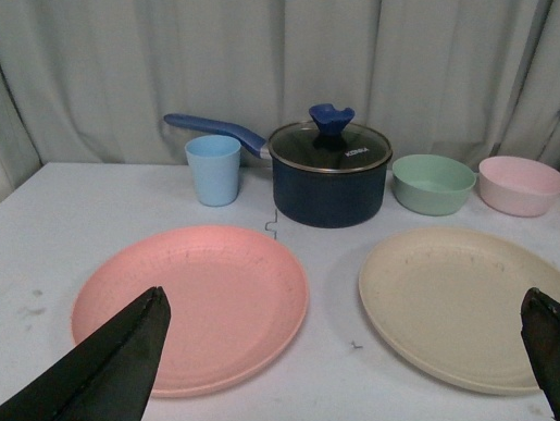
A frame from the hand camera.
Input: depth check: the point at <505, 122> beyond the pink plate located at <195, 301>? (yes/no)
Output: yes
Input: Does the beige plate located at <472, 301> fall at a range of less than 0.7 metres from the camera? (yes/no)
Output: yes
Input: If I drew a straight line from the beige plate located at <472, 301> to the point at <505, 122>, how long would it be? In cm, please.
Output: 34.2 centimetres
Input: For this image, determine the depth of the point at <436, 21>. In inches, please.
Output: 21.8 inches
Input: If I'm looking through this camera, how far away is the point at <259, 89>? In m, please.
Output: 0.629 metres
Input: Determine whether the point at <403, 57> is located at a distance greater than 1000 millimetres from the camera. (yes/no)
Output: no
